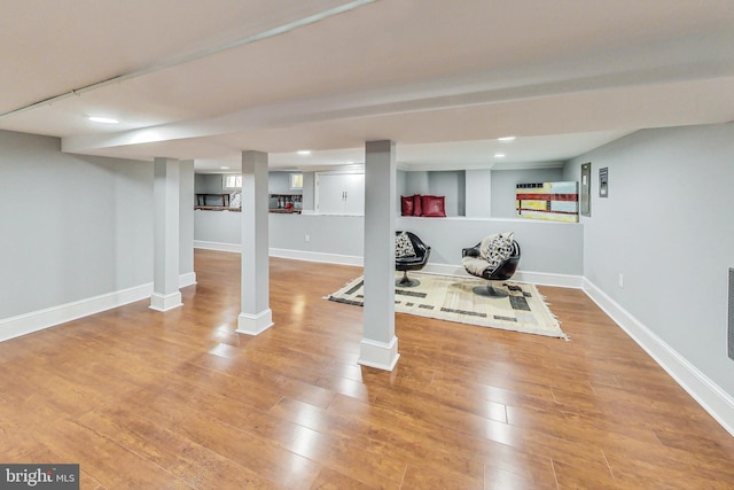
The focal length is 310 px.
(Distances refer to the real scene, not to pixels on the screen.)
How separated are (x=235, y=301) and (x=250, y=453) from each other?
9.23 ft

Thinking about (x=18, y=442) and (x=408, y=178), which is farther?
(x=408, y=178)

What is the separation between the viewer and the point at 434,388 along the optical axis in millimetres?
2270

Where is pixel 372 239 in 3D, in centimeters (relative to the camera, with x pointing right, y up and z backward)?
(4, 5, -254)

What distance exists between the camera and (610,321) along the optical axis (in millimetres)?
3445

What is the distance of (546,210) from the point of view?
5.42 metres

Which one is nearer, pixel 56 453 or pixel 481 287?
pixel 56 453

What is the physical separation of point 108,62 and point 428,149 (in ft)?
11.6

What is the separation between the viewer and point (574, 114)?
1.71 m

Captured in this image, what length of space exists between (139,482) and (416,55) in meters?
2.39

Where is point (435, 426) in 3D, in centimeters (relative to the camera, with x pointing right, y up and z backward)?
(41, -109, -189)

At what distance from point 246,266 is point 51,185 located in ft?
7.48

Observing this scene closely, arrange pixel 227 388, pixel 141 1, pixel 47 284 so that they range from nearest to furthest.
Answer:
pixel 141 1
pixel 227 388
pixel 47 284

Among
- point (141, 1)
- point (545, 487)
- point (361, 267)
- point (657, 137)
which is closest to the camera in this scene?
point (141, 1)

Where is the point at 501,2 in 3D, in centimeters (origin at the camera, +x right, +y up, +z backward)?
(45, 82, -105)

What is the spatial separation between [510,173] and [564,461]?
5948mm

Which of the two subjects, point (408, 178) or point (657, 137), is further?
point (408, 178)

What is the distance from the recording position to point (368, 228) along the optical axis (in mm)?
2549

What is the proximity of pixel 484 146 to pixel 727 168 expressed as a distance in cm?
241

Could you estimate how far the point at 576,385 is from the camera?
2.30 metres

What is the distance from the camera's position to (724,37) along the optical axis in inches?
47.3

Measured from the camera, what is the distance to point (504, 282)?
505 centimetres

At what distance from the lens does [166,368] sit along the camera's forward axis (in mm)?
2510
